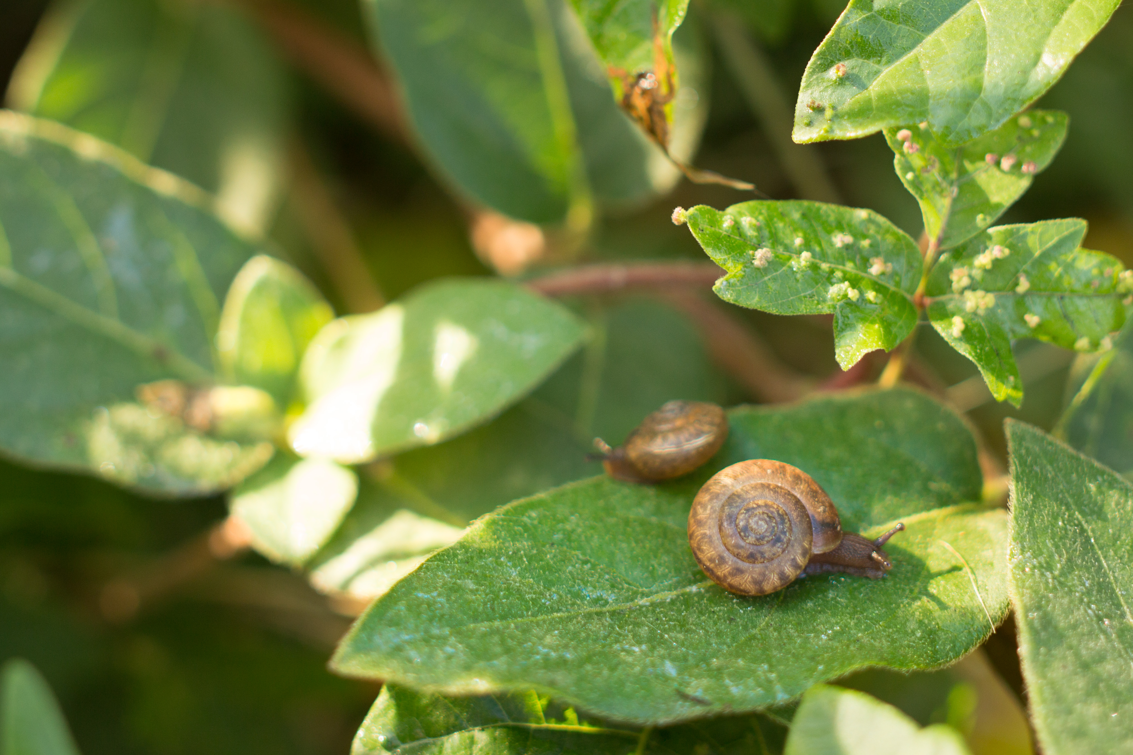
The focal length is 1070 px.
1. Which of the spot at (57,393) and the large green leaf at (658,608) is at the front, depth-wise?
large green leaf at (658,608)
2. Which of the spot at (926,97) and the spot at (370,512) is at the front, depth-wise?
spot at (926,97)
3. Tell me the distance from the viewpoint to the brown snail shell at (775,531). Measure in cm. No need to be exact.
10
4. How far does the camera sit from the spot at (639,11)? Measure in cm. No need to be exact.
12
5. The spot at (370,512) to the brown snail shell at (775,531), how far? Measure in cm. No need to be exact.
5
6. Estimate the distance that separates the large green leaf at (658,608) and the spot at (639,11). Measure in cm. No need to be exact.
6
